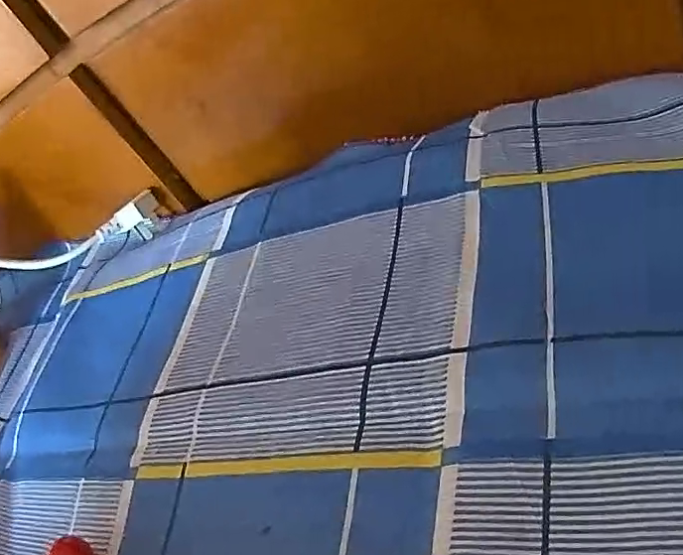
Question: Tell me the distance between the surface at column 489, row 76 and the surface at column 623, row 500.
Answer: 27.8 centimetres

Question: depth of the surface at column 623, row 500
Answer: 17.3 centimetres

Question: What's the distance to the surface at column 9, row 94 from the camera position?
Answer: 42.0 centimetres

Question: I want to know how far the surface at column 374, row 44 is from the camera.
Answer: 36.5 centimetres

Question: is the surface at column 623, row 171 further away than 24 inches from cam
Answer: no

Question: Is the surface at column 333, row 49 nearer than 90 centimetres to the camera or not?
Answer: yes

